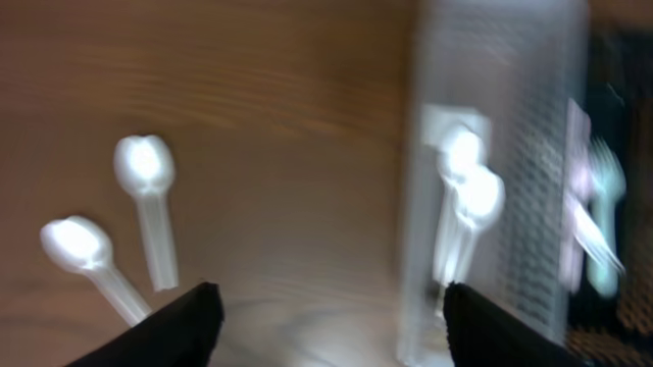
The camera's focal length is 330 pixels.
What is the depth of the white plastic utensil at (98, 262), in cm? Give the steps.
Actual size ≈ 13.4 cm
Endpoints: (50, 222), (142, 299)
Size in the image = √((142 − 50)² + (299 − 222)²) = 120 px
Depth = focal length × actual size ÷ size in the image = 330 × 13.4 ÷ 120 = 36.9 cm
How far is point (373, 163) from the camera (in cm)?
37.4
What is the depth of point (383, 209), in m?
0.37
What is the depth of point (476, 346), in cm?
7.5
